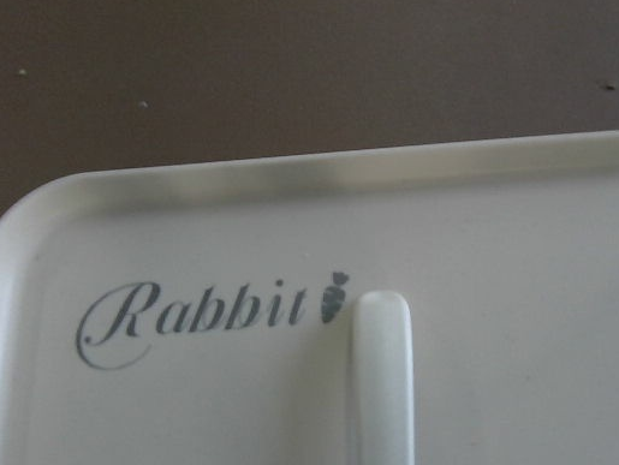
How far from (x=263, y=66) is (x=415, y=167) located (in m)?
0.074

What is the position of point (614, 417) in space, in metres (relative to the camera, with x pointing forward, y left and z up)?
(0.157, -0.089, -0.054)

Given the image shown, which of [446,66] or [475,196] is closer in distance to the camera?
[475,196]

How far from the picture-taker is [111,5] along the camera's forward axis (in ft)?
0.761

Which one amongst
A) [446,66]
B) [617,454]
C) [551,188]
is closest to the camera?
[617,454]

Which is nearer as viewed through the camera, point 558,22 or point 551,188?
point 551,188

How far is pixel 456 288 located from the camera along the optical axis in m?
0.176

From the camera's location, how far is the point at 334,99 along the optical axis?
207mm

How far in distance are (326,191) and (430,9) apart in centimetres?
8.9

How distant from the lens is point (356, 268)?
18.1cm

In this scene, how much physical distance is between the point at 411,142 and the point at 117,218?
106 millimetres

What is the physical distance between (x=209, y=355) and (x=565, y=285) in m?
0.115

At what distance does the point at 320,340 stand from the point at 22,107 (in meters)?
0.146

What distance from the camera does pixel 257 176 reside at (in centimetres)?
18.8

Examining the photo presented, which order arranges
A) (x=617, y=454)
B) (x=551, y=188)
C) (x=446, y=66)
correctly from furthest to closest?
(x=446, y=66) → (x=551, y=188) → (x=617, y=454)

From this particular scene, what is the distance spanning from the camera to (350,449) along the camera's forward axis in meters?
0.162

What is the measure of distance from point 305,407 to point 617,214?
11.9cm

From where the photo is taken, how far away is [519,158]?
18.2cm

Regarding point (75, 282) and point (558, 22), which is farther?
point (558, 22)

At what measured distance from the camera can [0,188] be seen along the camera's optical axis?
206 millimetres

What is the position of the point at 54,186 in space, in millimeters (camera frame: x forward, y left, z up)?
(188, 84, 15)

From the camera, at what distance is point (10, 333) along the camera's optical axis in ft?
0.593

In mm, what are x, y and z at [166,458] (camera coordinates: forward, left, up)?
(166, 42, -67)
